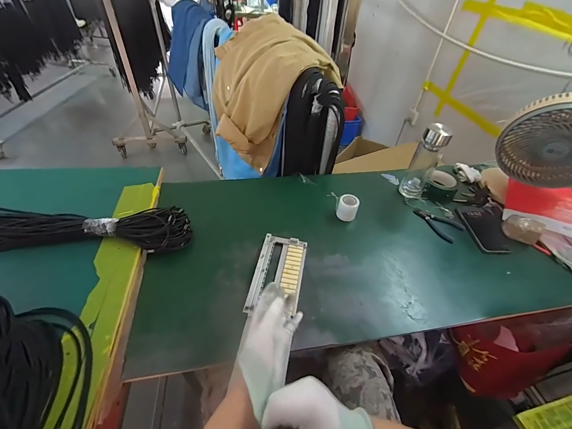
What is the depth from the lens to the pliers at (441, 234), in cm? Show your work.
Edge pixels: (412, 211), (453, 240)
Actual size parallel to the image plane ~ 13.5 cm
Size in the image = sqrt((453 - 412)**2 + (240 - 211)**2) = 50 px
Focal length ~ 280 px
Distance = focal length * actual size / size in the image = 280 * 13.5 / 50 = 75.6 cm
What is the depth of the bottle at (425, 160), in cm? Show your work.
Edge pixels: (443, 124), (405, 197)
Actual size parallel to the image plane ~ 22.8 cm
Size in the image = sqrt((443 - 405)**2 + (197 - 124)**2) = 82 px
Distance = focal length * actual size / size in the image = 280 * 22.8 / 82 = 77.9 cm
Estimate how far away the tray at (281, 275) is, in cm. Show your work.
Edge pixels: (266, 233), (250, 313)
Actual size parallel to the image plane ~ 17.5 cm
Size in the image = sqrt((266 - 250)**2 + (313 - 233)**2) = 82 px
Distance = focal length * actual size / size in the image = 280 * 17.5 / 82 = 59.8 cm
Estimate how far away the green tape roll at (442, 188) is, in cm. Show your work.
Edge pixels: (447, 172), (432, 200)
Actual size parallel to the image plane ~ 9.6 cm
Size in the image = sqrt((447 - 432)**2 + (200 - 172)**2) = 32 px
Distance = focal length * actual size / size in the image = 280 * 9.6 / 32 = 84.0 cm
